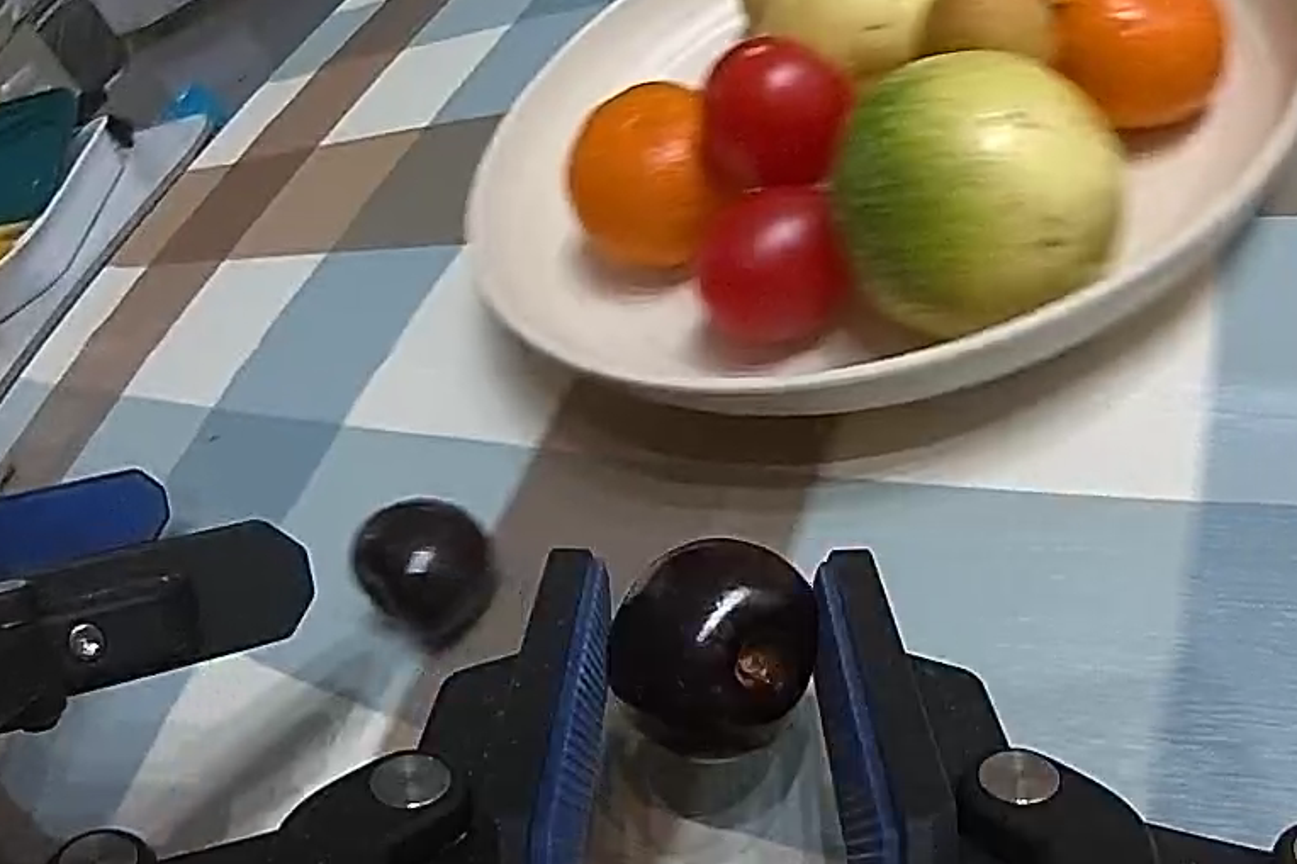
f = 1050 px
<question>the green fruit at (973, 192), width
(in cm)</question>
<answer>Approx. 4.6 cm.</answer>
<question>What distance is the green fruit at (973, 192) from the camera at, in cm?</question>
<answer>Approx. 14.9 cm.</answer>
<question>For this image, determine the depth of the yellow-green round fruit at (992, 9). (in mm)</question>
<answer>Approx. 178 mm.</answer>
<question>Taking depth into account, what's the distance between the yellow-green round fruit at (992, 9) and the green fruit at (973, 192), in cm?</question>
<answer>Approx. 4.9 cm.</answer>
